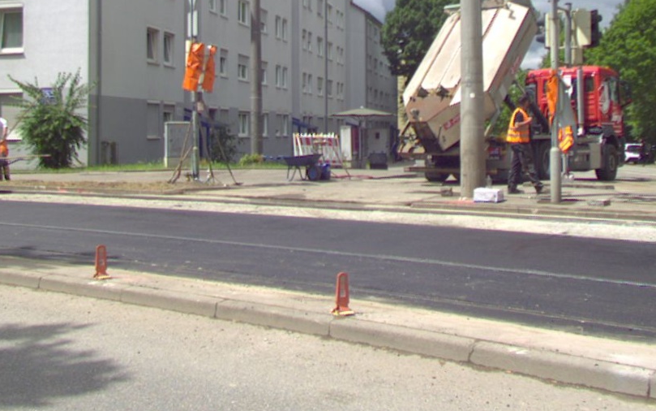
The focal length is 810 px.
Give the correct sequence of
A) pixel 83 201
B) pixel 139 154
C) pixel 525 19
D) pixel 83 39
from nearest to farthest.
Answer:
pixel 83 201, pixel 525 19, pixel 83 39, pixel 139 154

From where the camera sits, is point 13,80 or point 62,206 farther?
point 13,80

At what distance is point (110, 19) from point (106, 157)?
4.50m

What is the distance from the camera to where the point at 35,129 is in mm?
22226

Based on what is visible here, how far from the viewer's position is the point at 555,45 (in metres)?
13.3

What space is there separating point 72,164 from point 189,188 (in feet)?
25.8

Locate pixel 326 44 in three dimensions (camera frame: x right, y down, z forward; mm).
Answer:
(-165, -11442, 58474)

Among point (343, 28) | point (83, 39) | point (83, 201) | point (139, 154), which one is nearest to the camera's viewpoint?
point (83, 201)

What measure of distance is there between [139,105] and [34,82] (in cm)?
418

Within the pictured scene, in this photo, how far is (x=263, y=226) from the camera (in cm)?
1150

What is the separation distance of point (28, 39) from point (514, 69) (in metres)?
15.7

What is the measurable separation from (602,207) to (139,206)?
25.5 ft

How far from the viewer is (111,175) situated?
22073mm

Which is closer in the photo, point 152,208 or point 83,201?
point 152,208

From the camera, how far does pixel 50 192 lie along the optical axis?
55.7 ft

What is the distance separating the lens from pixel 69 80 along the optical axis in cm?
2498

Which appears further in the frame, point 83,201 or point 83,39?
point 83,39

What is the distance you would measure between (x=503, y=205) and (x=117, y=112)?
1737 centimetres

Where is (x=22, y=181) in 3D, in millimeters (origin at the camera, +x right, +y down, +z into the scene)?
(-7945, -586, 20539)

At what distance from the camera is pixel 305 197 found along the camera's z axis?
15584mm

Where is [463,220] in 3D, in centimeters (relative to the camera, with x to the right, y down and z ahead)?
(193, 19, 1194)

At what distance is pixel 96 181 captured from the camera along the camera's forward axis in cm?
2012

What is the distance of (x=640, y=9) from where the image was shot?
51853mm
